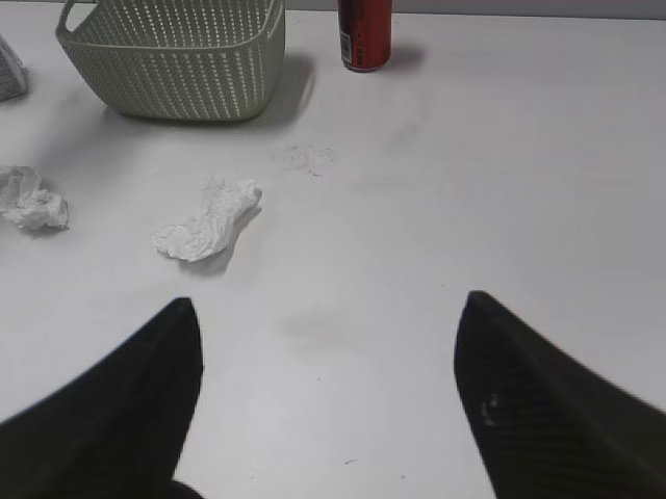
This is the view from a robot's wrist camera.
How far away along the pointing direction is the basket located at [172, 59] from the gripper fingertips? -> approximately 0.371 m
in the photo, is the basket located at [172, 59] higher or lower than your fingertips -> higher
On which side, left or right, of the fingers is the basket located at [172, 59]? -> left
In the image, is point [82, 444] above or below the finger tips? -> below
